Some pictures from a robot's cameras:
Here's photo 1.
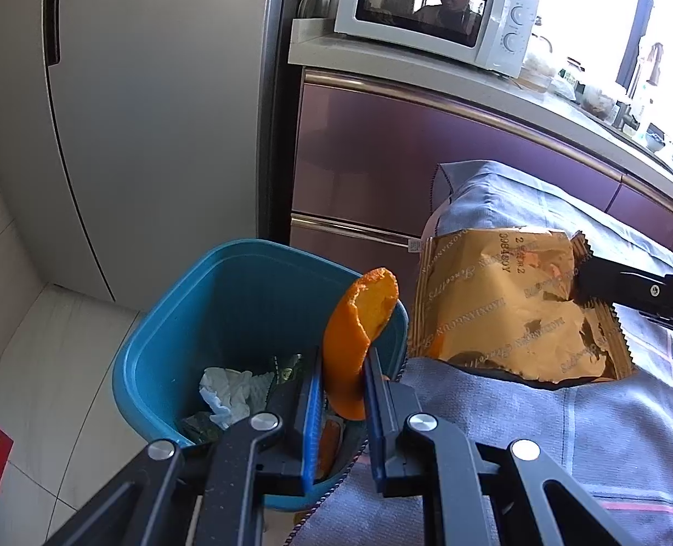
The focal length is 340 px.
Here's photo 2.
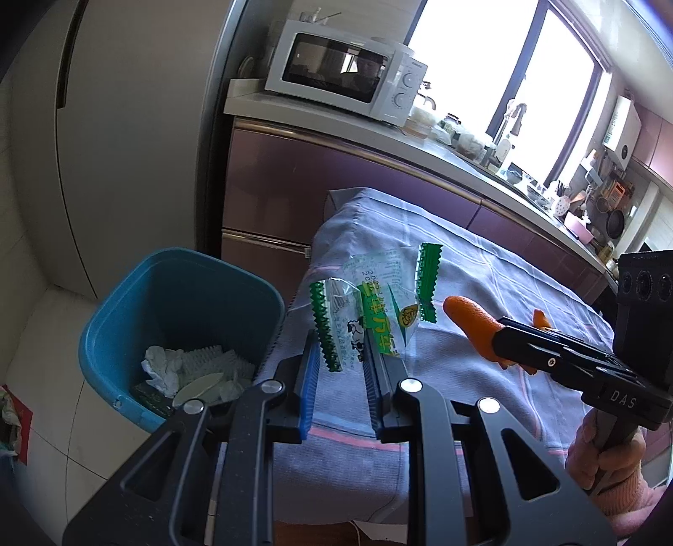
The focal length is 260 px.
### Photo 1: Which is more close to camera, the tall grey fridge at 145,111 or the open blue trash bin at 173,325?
The open blue trash bin.

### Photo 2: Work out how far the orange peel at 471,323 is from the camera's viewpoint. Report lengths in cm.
14.6 cm.

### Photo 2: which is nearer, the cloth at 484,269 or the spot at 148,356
The spot at 148,356.

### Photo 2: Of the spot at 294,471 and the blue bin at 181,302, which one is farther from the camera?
The blue bin at 181,302.

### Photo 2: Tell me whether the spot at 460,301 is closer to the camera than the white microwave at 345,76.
Yep.

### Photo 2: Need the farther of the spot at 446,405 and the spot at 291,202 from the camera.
The spot at 291,202.

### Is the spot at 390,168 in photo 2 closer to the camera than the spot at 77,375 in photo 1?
Yep.

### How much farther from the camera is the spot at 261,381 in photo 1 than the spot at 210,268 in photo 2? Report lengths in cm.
6.7 cm.

